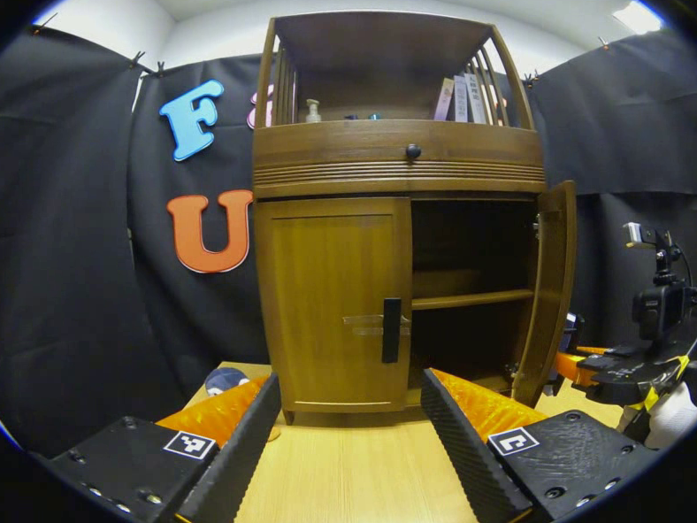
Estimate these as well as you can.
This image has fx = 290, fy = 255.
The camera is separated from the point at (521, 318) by 523 millimeters.
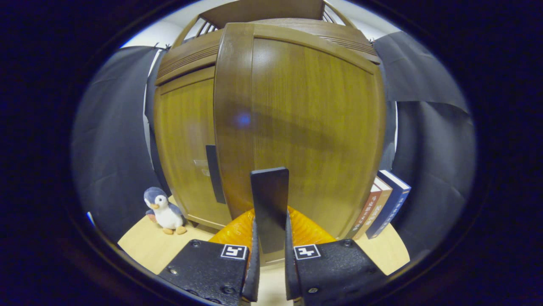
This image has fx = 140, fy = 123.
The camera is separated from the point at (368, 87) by 97 millimeters.
